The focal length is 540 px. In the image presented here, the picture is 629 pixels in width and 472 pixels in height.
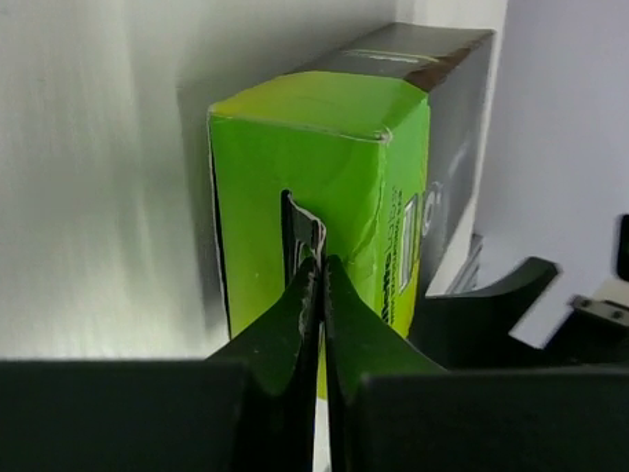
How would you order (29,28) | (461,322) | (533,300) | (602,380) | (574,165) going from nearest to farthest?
1. (602,380)
2. (29,28)
3. (461,322)
4. (533,300)
5. (574,165)

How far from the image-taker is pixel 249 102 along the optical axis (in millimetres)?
150

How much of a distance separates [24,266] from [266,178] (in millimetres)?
63

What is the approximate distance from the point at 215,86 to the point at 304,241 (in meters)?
0.07

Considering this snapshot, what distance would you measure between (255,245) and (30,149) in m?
0.06

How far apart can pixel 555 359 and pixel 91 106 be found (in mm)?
264

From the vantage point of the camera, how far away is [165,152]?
162 millimetres

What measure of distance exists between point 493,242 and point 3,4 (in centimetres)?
66.6

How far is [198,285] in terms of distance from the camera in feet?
0.64

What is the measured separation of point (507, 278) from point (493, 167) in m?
0.36

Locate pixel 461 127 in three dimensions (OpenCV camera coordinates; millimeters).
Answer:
(64, -47, 230)

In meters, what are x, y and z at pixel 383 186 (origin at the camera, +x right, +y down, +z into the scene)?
(0.017, -0.013, 0.136)

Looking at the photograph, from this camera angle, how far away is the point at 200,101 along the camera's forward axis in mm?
170

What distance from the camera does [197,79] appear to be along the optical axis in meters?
0.17

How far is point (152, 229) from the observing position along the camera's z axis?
0.545ft

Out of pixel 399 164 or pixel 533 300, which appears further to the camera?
pixel 533 300

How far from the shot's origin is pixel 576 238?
64.9cm

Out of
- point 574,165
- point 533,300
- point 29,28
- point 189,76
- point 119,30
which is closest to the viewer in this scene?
point 29,28

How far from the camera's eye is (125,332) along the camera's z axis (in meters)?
0.17

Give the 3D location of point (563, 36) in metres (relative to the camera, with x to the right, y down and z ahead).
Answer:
(0.270, -0.217, 0.565)

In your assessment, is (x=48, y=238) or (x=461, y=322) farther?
(x=461, y=322)

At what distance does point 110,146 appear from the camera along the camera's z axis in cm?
14.4

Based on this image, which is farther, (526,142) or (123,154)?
(526,142)
